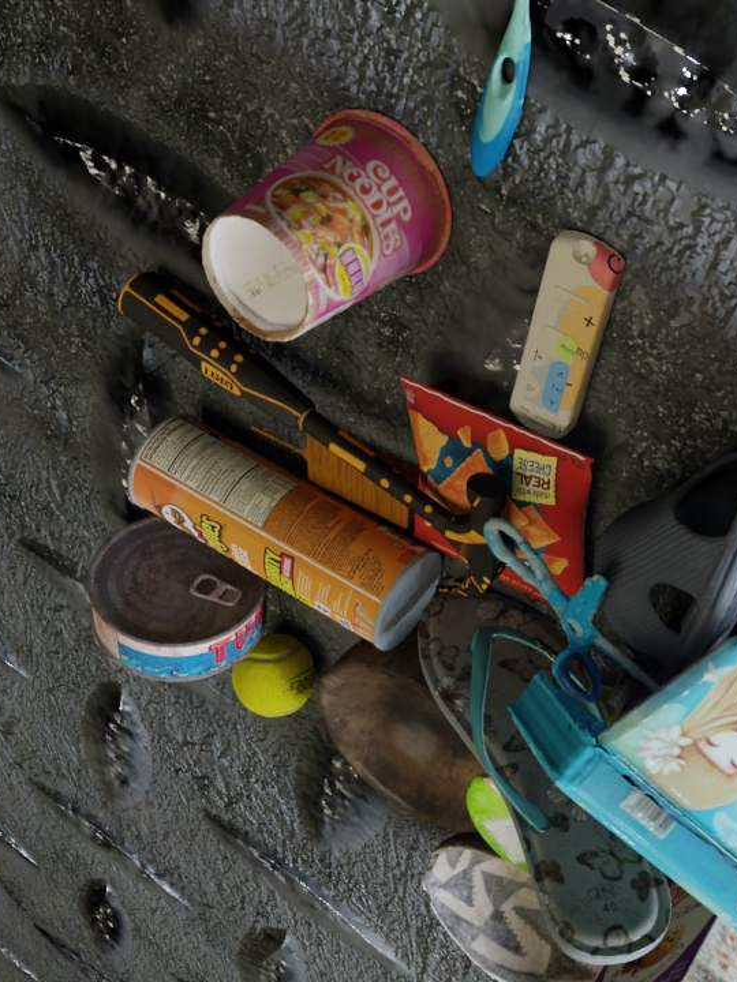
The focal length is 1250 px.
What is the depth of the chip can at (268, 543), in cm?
86.3
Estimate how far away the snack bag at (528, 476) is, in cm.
75.6
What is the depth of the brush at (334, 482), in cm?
83.7
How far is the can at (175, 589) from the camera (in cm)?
94.0
